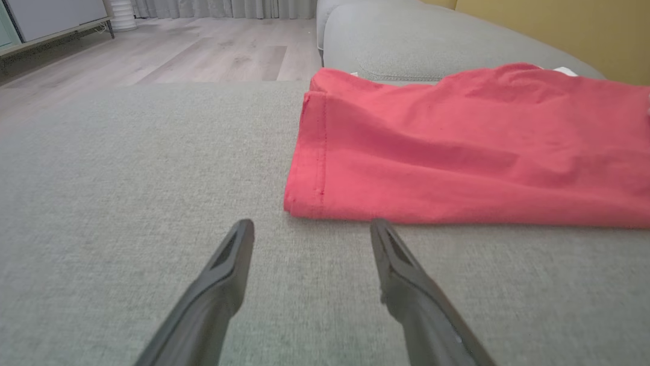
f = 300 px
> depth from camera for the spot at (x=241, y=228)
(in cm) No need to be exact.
10
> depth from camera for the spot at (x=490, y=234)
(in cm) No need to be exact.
17
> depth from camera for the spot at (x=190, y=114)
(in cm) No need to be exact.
29
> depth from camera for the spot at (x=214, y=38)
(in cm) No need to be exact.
238
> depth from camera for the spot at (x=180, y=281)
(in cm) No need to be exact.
14
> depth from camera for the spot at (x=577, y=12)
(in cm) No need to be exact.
77
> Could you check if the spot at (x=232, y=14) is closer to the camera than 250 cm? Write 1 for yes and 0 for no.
0
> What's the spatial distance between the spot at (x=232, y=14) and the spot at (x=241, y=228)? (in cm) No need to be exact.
380
